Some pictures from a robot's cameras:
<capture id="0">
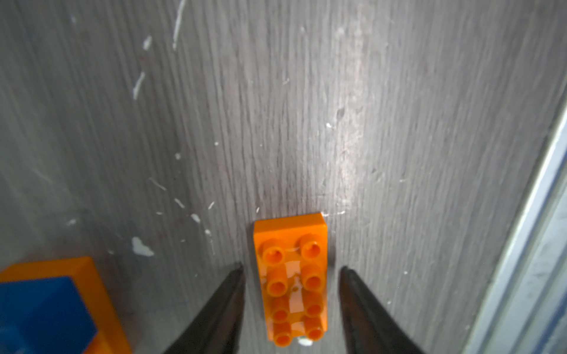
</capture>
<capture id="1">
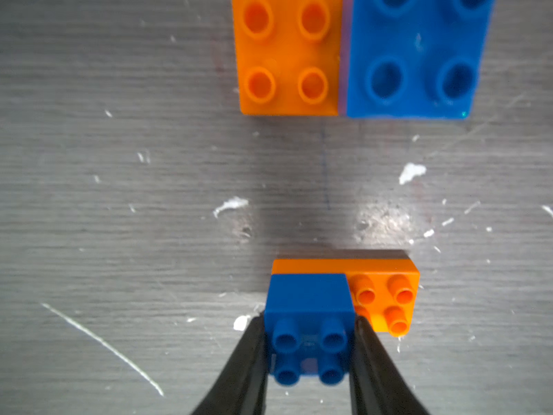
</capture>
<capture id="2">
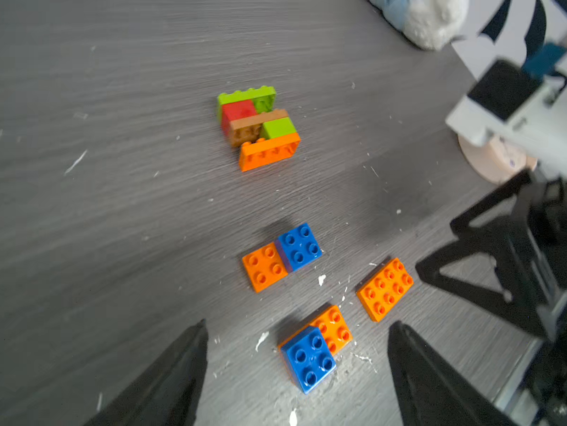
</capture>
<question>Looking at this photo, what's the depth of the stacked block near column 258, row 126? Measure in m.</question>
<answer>0.250</answer>
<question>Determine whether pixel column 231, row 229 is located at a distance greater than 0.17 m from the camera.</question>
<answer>yes</answer>
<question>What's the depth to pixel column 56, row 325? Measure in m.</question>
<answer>0.175</answer>
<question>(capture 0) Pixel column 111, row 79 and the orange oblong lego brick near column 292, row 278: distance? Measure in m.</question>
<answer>0.100</answer>
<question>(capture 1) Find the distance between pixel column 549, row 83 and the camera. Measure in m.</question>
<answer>0.068</answer>
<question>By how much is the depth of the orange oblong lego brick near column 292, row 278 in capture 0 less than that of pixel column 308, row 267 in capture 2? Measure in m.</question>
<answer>0.150</answer>
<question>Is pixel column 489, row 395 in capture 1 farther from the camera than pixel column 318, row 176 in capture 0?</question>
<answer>yes</answer>
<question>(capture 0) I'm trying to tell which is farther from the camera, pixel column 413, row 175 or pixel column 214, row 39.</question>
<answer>pixel column 413, row 175</answer>
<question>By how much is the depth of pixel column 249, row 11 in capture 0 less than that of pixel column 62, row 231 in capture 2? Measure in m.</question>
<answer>0.128</answer>
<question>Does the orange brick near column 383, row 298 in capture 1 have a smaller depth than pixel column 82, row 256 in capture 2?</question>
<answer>yes</answer>
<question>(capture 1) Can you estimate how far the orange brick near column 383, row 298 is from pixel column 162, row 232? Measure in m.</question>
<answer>0.095</answer>
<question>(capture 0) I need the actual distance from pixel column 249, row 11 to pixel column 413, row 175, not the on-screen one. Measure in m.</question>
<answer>0.092</answer>
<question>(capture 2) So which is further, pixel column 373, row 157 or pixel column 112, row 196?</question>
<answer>pixel column 373, row 157</answer>
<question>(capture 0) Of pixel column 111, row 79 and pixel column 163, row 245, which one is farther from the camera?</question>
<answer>pixel column 163, row 245</answer>
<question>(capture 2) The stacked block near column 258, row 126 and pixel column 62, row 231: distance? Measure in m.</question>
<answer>0.185</answer>
